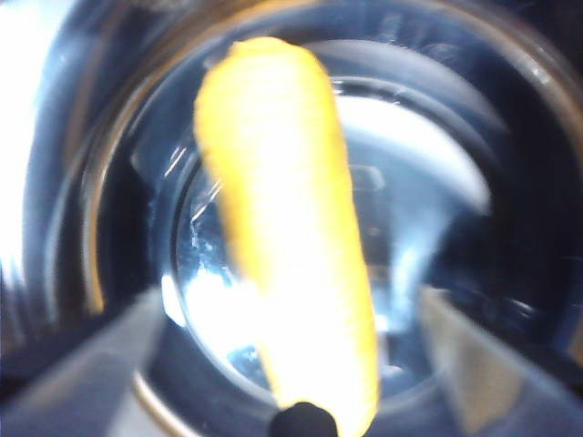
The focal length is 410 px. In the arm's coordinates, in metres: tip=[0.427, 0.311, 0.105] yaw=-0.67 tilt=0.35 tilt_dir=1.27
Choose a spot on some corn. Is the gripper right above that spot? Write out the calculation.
Corn: pixel (287, 238)
Going straight down, the gripper lands at: (302, 315)
Gap right in the picture: about -0.003 m
Gap up in the picture: about 0.025 m
Picture right, in the arm's axes = (cos(yaw), sin(yaw)) = (cos(-0.67), sin(-0.67)) = (0.784, -0.621)
Picture up, in the arm's axes = (-sin(yaw), cos(yaw)) = (0.621, 0.784)
Move = gap right * picture right + gap up * picture up = -0.003 * (0.784, -0.621) + 0.025 * (0.621, 0.784) = (0.013, 0.021) m
New position = tip + move = (0.427, 0.311) + (0.013, 0.021) = (0.440, 0.332) m
Distance to move = sqrt(0.013^2 + 0.021^2) = 0.025 m
Lined up (within 0.02 m)? 0.025 >= 0.02, so no
